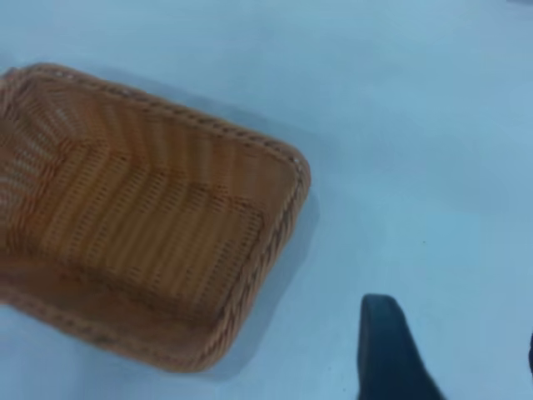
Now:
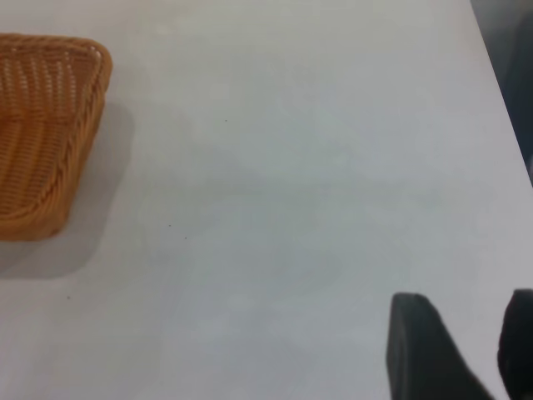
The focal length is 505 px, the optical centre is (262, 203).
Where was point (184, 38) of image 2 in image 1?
[398, 116]
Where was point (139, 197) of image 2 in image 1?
[304, 316]
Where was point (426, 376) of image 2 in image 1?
on the gripper
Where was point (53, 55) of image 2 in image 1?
[252, 152]
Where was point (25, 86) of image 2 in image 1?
[218, 167]
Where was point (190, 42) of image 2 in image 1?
[403, 122]
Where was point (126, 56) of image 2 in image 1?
[327, 128]
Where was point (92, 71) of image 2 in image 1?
[287, 189]
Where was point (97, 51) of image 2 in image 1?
[298, 164]
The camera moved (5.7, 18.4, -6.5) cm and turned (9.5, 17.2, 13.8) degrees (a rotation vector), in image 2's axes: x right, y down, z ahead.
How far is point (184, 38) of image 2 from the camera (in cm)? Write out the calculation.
Same point in image 1: (398, 116)
Lens distortion: small
With the camera's turn undone = (398, 116) rotated by (-9.5, -17.2, -13.8) degrees = (230, 191)
Shift in y = 191 − 38 = 153 px
Pixels from centre = 191 − 203 = -12 px
Depth = (focal length × move down − pixels from centre × move ahead) / shift = (505 × 18.4 − (-12) × (-6.5)) / 153 = (9292 − 78) / 153 = 9214 / 153 = 60.2 cm
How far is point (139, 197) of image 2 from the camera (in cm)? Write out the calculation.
Same point in image 1: (304, 316)
Lens distortion: small
With the camera's turn undone = (304, 316) rotated by (-9.5, -17.2, -13.8) degrees = (188, 414)
Shift in y = 414 − 197 = 217 px
Pixels from centre = 414 − 203 = 211 px
Depth = (focal length × move down − pixels from centre × move ahead) / shift = (505 × 18.4 − 211 × (-6.5)) / 217 = (9292 − (-1371.5)) / 217 = 10663.5 / 217 = 49.1 cm
